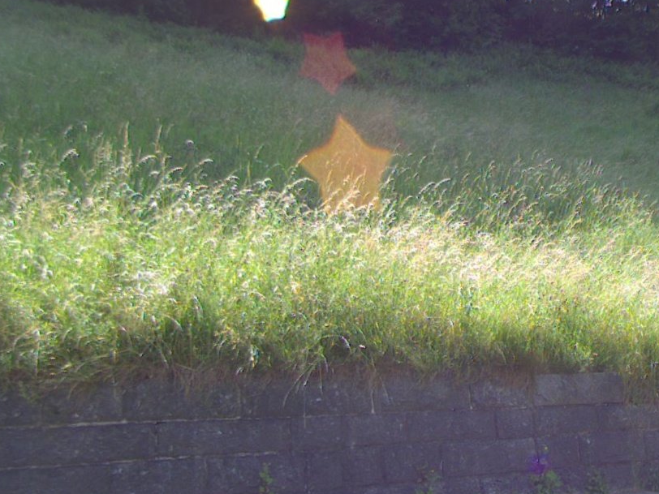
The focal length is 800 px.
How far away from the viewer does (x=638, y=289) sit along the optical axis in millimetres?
8334

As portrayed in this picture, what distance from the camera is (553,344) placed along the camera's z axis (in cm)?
771

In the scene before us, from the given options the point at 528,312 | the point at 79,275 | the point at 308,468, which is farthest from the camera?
the point at 528,312

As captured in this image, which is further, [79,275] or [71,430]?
[79,275]

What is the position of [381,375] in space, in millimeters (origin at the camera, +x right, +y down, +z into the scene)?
(452, 1065, 6896)

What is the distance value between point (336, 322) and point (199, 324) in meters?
1.14

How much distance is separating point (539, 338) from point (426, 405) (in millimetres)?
1494

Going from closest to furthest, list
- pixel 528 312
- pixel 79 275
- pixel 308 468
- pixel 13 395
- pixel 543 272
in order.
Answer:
pixel 13 395
pixel 308 468
pixel 79 275
pixel 528 312
pixel 543 272

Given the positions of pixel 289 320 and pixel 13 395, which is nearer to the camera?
pixel 13 395

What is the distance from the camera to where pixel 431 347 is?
7210mm

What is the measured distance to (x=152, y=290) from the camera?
648 centimetres

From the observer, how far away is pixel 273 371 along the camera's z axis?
21.7 ft

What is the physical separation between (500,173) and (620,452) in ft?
31.6

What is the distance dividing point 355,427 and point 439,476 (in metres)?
0.87

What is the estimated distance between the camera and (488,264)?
8.61 metres

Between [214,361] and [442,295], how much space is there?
2.34 meters

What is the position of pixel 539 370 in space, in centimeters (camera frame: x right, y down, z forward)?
(202, 113, 747)

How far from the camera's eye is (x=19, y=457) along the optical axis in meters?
5.79

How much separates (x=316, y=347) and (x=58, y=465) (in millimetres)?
2094

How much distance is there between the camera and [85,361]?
242 inches

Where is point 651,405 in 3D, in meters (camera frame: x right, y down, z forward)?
(3.35, 1.57, 7.83)

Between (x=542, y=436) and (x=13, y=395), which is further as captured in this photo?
(x=542, y=436)

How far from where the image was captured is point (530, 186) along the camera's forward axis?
15.9 metres
